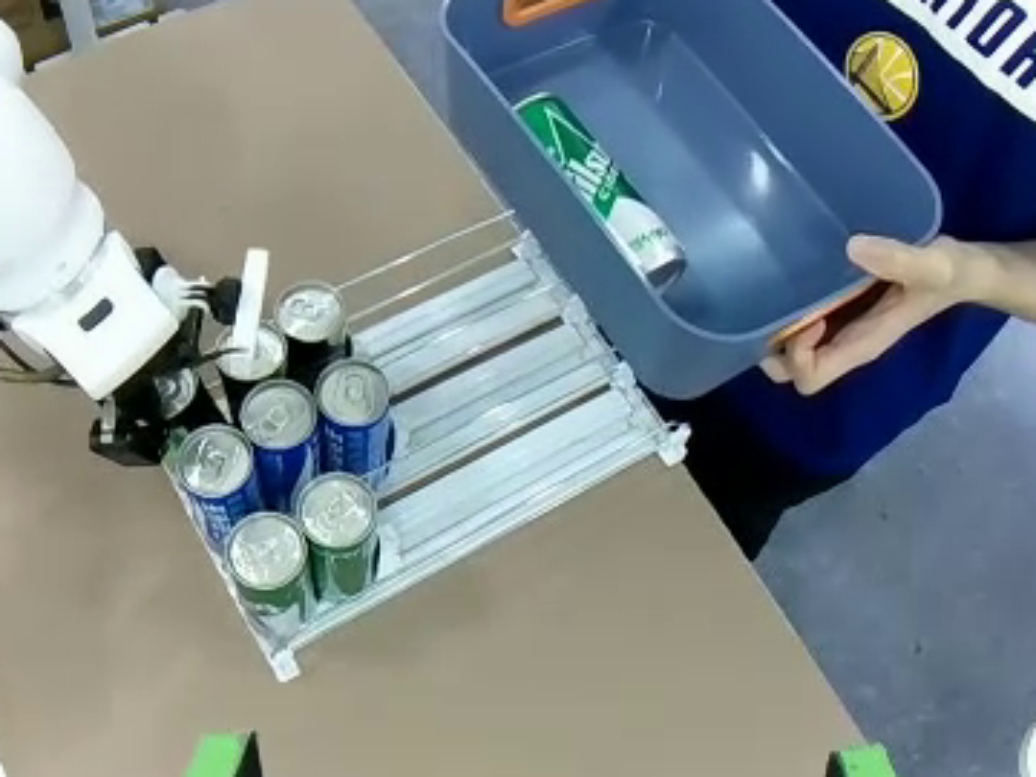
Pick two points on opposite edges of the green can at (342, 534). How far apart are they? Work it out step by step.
Actual span ≈ 4.6 cm
Edge pixels: (306, 543), (376, 527)
Apparent span = √((376 − 306)² + (543 − 527)²) = 72 px
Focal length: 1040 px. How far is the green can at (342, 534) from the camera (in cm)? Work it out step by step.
Distance = focal length × actual span / apparent span = 1040 × 4.6 / 72 = 66.4 cm
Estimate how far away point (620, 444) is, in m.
0.86
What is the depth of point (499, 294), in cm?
89.9
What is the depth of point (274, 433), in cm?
67.1
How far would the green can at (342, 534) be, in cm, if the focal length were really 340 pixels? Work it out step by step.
Distance = focal length × actual span / apparent span = 340 × 4.6 / 72 = 21.7 cm
